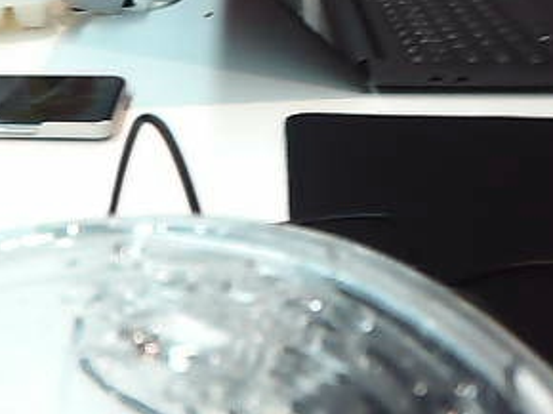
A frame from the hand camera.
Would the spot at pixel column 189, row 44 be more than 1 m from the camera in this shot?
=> No
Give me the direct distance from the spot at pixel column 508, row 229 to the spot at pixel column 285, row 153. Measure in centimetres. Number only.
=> 11.8
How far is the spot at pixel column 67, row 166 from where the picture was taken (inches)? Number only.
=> 16.8
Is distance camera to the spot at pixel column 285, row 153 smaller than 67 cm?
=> Yes
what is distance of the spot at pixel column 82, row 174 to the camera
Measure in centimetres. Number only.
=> 41.9
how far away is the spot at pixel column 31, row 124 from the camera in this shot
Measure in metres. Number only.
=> 0.450
